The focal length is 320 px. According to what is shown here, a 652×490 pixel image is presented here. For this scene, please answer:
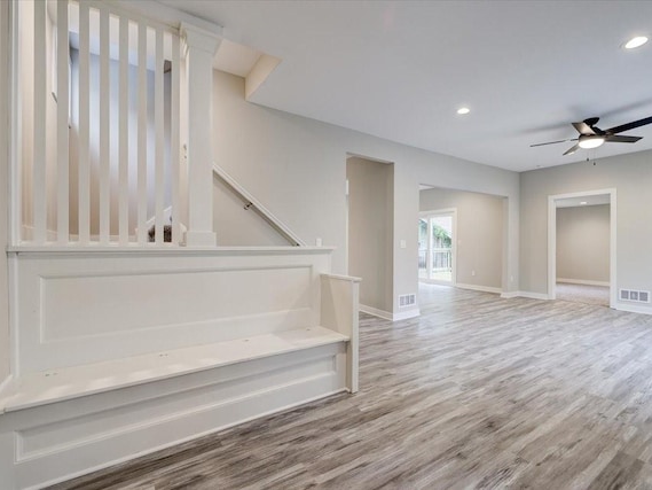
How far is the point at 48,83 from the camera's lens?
2686 mm

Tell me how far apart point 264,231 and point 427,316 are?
3065mm

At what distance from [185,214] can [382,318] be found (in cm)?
334

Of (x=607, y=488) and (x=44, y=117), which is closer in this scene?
(x=607, y=488)

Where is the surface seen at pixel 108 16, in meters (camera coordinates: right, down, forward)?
(-1.47, -1.55, 2.28)

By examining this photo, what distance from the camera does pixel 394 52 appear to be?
271 centimetres

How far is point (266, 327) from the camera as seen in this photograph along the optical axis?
253 centimetres

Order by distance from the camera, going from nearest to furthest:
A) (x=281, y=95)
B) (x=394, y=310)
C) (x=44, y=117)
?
(x=44, y=117), (x=281, y=95), (x=394, y=310)

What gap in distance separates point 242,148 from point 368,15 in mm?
1985

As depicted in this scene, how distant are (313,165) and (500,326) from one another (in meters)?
3.46

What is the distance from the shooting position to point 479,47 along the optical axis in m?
2.59

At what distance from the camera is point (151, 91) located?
12.5 feet

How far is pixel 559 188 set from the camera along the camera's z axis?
6463 millimetres

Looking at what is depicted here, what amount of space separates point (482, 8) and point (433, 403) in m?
2.80

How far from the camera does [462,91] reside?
3346mm

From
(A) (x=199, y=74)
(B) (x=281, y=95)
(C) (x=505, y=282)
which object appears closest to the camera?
(A) (x=199, y=74)

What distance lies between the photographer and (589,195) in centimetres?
608

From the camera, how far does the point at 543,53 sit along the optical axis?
263cm

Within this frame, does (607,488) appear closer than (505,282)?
Yes

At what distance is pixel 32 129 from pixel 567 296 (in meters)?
8.93

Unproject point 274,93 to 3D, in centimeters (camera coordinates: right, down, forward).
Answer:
(-55, -165, 357)

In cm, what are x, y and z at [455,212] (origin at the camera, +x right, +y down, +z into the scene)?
(359, -89, 876)

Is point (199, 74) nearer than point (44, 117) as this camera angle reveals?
No
